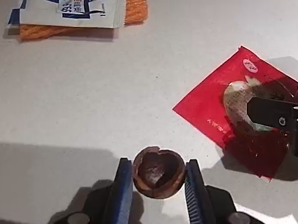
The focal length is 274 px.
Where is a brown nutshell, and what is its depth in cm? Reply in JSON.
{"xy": [160, 178], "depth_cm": 12.1}
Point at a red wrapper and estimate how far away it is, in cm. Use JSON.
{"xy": [209, 100], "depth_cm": 22.2}
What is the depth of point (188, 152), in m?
0.190
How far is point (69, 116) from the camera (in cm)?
19.3
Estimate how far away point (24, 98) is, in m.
0.196
